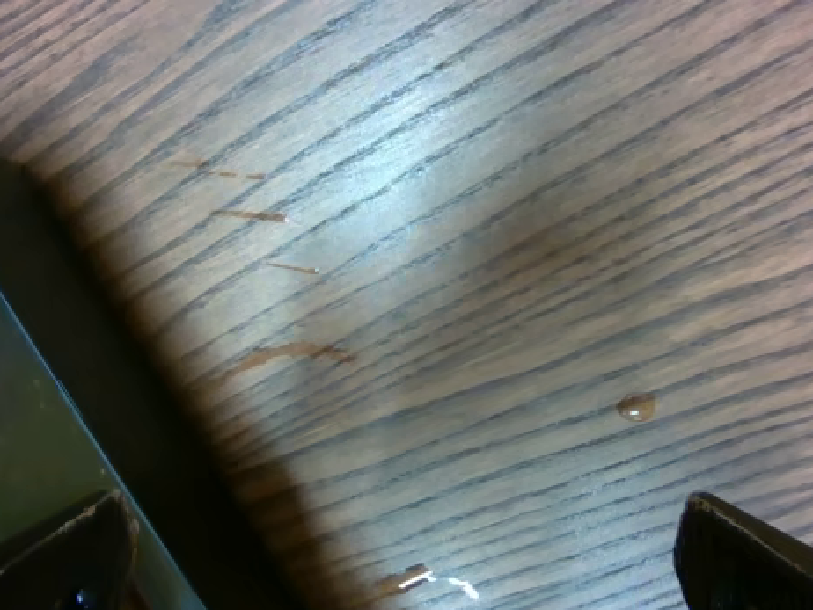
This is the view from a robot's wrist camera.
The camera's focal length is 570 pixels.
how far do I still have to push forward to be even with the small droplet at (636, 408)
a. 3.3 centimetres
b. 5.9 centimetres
b

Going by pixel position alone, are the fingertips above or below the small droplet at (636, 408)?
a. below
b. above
a

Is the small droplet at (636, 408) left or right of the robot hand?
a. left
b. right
b

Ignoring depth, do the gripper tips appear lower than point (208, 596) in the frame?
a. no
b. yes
a

